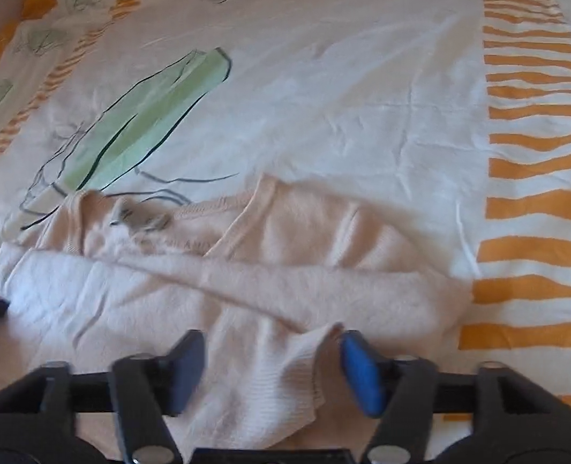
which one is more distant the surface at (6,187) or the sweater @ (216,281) The surface at (6,187).
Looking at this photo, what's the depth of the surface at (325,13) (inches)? 17.3in.
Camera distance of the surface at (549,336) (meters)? 0.149m.
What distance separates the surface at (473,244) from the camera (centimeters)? 19.6cm.
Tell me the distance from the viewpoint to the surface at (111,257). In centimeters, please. 27.6cm.
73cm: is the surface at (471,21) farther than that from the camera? No.
